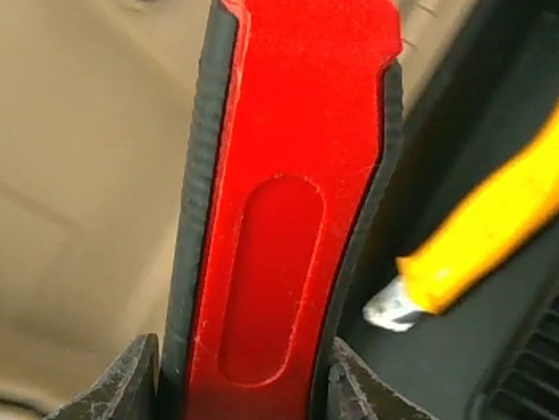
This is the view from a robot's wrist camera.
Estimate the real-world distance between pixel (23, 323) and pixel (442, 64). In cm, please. 20.5 cm
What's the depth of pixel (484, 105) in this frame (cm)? 30.9 cm
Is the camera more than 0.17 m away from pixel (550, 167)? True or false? true
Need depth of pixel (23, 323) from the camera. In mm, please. 237 mm
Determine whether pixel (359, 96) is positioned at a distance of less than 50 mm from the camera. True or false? false
